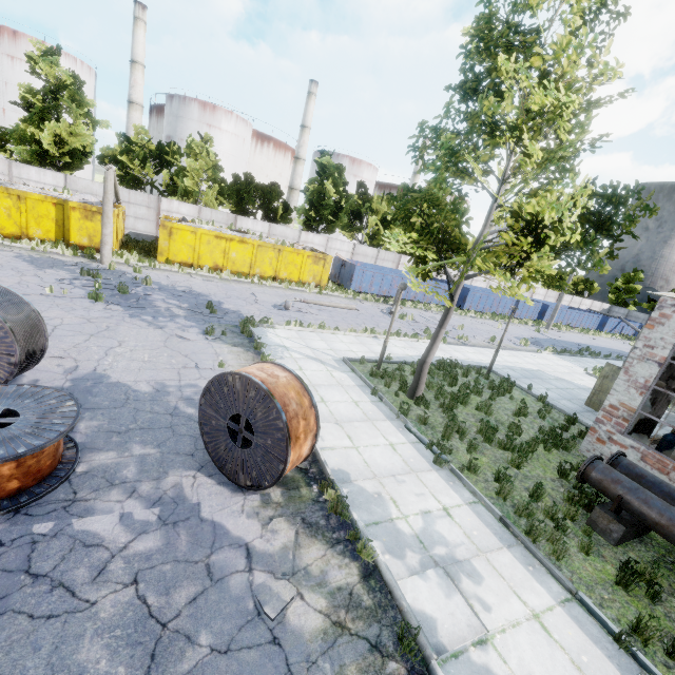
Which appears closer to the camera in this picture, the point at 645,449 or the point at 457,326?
the point at 645,449

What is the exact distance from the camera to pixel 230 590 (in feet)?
14.2

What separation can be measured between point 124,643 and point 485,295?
3616cm

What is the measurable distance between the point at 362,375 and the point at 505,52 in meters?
10.0

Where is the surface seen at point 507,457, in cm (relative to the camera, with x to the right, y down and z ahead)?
(443, 311, 877)

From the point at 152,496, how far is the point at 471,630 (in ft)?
16.5

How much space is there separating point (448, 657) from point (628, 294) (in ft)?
236

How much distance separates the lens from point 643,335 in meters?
9.27

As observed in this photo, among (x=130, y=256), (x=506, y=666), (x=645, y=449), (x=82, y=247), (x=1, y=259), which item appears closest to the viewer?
(x=506, y=666)

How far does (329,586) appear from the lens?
15.3 feet

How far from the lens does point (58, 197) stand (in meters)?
19.0

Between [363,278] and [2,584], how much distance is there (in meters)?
26.0

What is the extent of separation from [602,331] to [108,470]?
56231 mm

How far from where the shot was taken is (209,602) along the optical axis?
13.6 ft

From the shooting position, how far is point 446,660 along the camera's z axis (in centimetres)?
416

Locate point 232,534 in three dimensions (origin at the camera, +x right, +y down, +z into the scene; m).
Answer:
(-1.58, 2.96, 5.07)

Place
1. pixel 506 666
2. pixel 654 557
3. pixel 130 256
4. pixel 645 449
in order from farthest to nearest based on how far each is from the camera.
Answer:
1. pixel 130 256
2. pixel 645 449
3. pixel 654 557
4. pixel 506 666

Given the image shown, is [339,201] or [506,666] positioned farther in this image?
[339,201]

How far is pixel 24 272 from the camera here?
13711 millimetres

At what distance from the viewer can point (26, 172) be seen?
2258 centimetres

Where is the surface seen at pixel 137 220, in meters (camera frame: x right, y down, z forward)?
(-15.39, -8.97, 25.98)

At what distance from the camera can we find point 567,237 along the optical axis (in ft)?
26.2

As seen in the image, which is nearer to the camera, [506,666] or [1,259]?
[506,666]
